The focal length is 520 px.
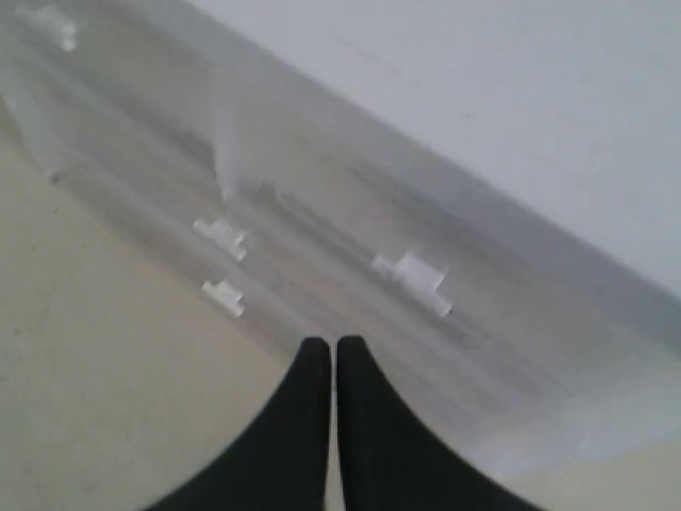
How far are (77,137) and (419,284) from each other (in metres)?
0.230

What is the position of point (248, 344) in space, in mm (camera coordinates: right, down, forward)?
(-60, 74, 349)

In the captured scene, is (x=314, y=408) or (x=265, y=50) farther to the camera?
(x=265, y=50)

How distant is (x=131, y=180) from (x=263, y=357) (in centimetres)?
13.9

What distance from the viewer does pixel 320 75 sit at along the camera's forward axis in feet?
0.476

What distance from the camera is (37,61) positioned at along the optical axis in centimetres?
26.1

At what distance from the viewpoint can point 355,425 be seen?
8.1 centimetres

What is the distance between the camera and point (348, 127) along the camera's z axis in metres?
0.148

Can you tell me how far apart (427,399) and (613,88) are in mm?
173

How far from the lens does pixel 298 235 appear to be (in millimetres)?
226

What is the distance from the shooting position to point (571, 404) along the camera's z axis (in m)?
0.202

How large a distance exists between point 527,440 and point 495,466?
0.045 meters

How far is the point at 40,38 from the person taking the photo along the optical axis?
0.781 feet

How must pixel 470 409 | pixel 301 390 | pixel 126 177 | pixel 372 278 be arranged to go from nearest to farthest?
1. pixel 301 390
2. pixel 372 278
3. pixel 470 409
4. pixel 126 177

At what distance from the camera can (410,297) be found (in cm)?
21.2

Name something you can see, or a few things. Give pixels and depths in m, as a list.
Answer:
- cabinet [319, 197]: 0.215 m
- pale beige tabletop [97, 363]: 0.327 m

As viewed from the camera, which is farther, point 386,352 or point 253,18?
point 386,352

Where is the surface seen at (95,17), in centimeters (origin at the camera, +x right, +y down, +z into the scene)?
(-9.1, -8.1, 19.8)
